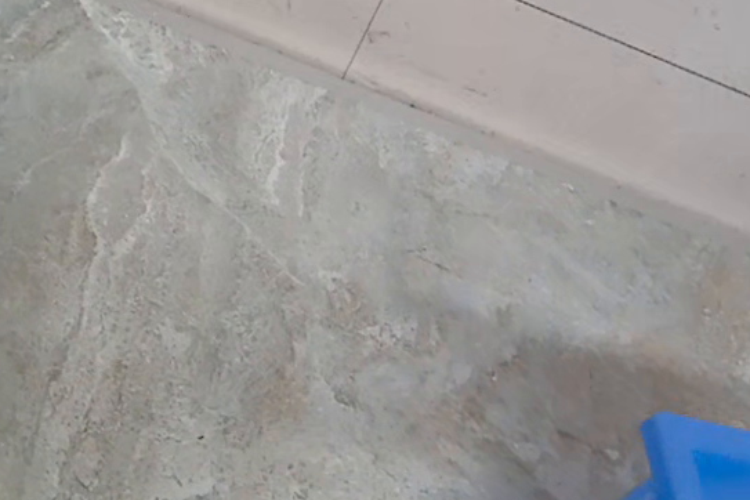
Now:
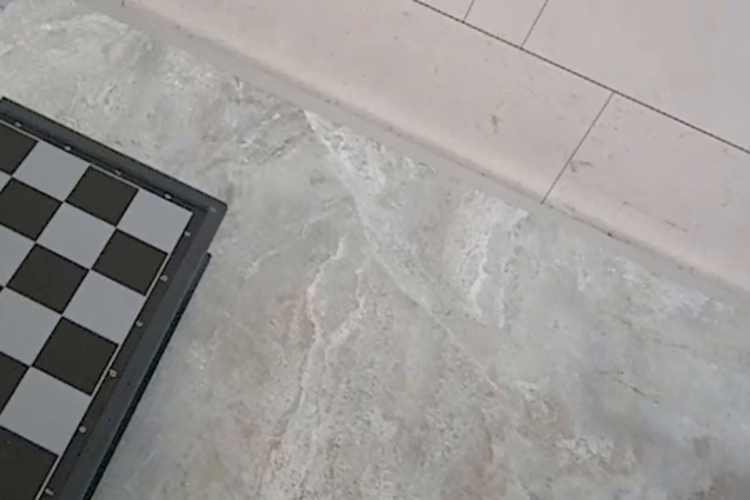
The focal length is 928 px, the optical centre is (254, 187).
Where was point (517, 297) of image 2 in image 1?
[317, 182]
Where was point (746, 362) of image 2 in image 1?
[546, 224]
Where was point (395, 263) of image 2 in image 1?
[185, 158]
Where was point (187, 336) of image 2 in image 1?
out of view
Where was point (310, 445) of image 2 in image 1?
[93, 370]
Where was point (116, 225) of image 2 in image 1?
out of view
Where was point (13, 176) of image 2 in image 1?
out of view
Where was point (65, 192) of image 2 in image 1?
out of view
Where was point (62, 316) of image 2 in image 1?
out of view
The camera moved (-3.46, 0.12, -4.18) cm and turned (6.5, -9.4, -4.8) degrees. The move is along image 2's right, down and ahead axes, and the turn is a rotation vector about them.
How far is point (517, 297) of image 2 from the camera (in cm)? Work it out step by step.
Match in image 1: (317, 182)
Lens distortion: small
With the camera's turn undone = (317, 182) rotated by (-6.5, 9.4, 4.8) degrees = (470, 301)
Disparity in x = 470 - 517 = -47 px
Pixels from centre = 470 - 254 = 216 px
Depth = (focal length * move right - pixels from centre * move ahead) / disparity = (928 * (-3.46) - 216 * (-4.18)) / (-47) = (-3210.88 - (-902.88)) / (-47) = -2308 / (-47) = 49.1 cm
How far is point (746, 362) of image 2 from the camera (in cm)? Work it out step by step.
Match in image 1: (546, 224)
Lens distortion: small, but non-square pixels can throw off triangulation
Estimated depth ~ 50.0 cm
